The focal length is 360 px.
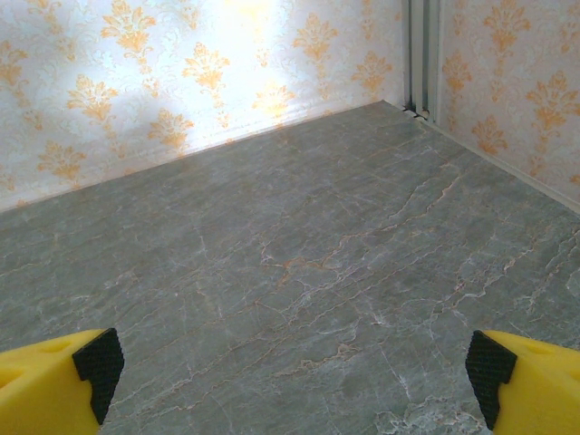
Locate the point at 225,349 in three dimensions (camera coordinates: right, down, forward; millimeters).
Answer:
(-43, 84, 219)

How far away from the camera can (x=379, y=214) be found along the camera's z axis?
0.980 feet

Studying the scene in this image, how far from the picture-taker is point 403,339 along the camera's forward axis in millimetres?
202

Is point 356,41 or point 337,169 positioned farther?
point 356,41

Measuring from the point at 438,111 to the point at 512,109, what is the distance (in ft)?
0.419

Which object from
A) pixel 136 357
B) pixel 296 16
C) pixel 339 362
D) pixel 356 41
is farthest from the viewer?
pixel 356 41

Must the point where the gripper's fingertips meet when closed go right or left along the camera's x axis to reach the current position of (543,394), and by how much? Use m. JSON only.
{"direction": "right", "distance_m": 0.048}

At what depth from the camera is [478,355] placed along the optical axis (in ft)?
0.294

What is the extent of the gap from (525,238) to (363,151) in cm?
19.1

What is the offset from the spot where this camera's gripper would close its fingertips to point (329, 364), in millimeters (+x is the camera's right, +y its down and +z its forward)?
(20, 49, 105)

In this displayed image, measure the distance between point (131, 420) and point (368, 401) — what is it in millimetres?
129

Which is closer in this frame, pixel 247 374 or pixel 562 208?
pixel 247 374

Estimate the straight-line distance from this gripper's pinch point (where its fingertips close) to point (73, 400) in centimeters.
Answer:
5.1

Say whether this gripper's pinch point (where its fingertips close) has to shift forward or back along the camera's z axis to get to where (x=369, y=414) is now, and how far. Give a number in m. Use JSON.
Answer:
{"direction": "forward", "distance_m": 0.079}

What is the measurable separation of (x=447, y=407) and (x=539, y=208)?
0.585ft

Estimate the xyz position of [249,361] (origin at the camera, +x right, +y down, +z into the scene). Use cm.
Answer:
(-2.6, 8.7, 20.9)

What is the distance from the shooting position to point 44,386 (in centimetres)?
6.8

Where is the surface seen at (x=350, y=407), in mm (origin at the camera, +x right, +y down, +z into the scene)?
(29, 97, 177)

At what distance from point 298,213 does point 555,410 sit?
0.264m

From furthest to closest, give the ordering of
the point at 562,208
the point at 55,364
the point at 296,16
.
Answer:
the point at 296,16
the point at 562,208
the point at 55,364

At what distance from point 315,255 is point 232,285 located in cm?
6.7

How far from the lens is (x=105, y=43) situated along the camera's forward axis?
397mm

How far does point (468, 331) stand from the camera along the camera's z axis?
0.198 meters

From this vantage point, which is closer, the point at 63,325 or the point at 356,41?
the point at 63,325

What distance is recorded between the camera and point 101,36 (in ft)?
1.288

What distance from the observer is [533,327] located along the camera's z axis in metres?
0.192

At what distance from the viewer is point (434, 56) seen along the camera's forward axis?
0.454 metres
